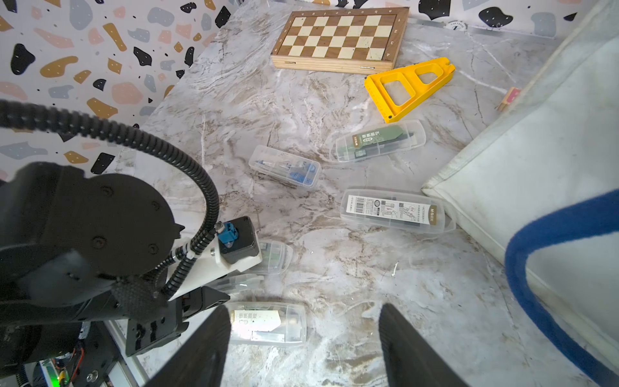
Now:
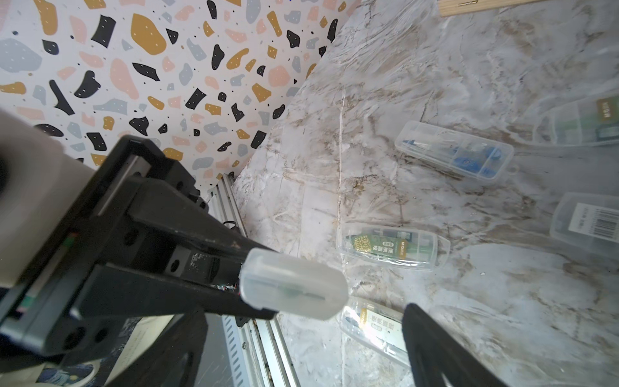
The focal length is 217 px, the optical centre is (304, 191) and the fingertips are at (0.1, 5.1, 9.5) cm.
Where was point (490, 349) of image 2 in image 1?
[319, 303]
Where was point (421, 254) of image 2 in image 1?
[273, 261]
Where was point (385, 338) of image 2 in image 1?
[251, 327]
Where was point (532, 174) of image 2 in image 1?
[331, 180]
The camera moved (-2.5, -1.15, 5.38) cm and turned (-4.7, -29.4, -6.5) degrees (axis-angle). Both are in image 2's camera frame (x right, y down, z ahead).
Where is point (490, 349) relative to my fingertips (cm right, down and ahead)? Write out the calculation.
Same point in image 1: (319, 303)
Lens distortion: small
Corrected for the turn = (319, 303) rotated by (4.7, 29.4, 6.5) degrees = (428, 306)
Parallax in x = 428 − 490 = -62 px
Pixels from centre = 428 − 304 = 124 px
Depth = (focal length × move right − pixels from centre × move ahead) / parallax = (217 × (-2.5) − 124 × 5.38) / (-62) = (-542.5 − 667.12) / (-62) = -1209.62 / (-62) = 19.5 cm
Right of the camera ≈ 16.8 cm
Down from the camera ≈ 13.3 cm
Offset = (right, down, depth) − fingertips = (16.8, 13.3, 19.5) − (0.1, 5.1, 9.5) = (16.7, 8.2, 10.0) cm
Between the fingers? no
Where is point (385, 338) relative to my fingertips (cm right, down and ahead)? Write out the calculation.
Same point in image 1: (251, 327)
Lens distortion: small
Corrected for the turn = (251, 327) rotated by (4.7, 29.4, 6.5) degrees = (351, 302)
Parallax in y = 302 − 338 = -36 px
Pixels from centre = 302 − 191 = 111 px
Depth = (focal length × move down − pixels from centre × move ahead) / parallax = (217 × (-1.15) − 111 × 5.38) / (-36) = (-249.55 − 597.18) / (-36) = -846.73 / (-36) = 23.5 cm
Right of the camera ≈ 8.8 cm
Down from the camera ≈ 14.8 cm
Offset = (right, down, depth) − fingertips = (8.8, 14.8, 23.5) − (0.1, 5.1, 9.5) = (8.7, 9.7, 14.0) cm
Between the fingers? no
